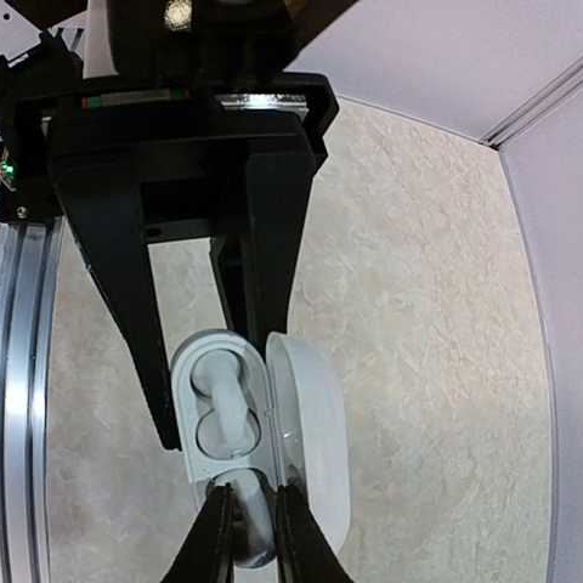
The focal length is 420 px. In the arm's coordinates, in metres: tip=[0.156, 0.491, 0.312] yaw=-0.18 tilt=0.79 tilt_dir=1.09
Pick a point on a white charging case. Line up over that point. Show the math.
White charging case: at (293, 395)
Going straight down, the gripper lands at: (253, 503)
Offset right in the image: about 0.004 m
Offset up in the image: about 0.027 m
Image right, in the arm's axes = (cos(yaw), sin(yaw)) = (cos(-0.18), sin(-0.18)) = (0.984, -0.179)
Image up, in the arm's axes = (-sin(yaw), cos(yaw)) = (0.179, 0.984)
Move = offset right * image right + offset up * image up = 0.004 * (0.984, -0.179) + 0.027 * (0.179, 0.984) = (0.009, 0.026) m
Goal = tip + move = (0.156, 0.491) + (0.009, 0.026) = (0.165, 0.517) m
Length of the move = sqrt(0.009^2 + 0.026^2) = 0.028 m
Already lined up (within 0.02 m)? 0.028 >= 0.02, so no
